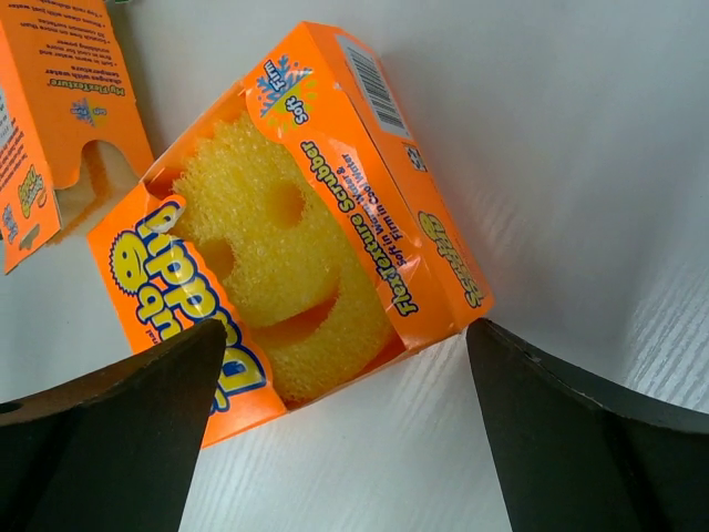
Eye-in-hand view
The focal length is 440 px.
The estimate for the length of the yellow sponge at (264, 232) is 93 mm.
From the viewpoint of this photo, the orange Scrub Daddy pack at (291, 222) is 136 mm away.
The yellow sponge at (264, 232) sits 141 mm from the camera.
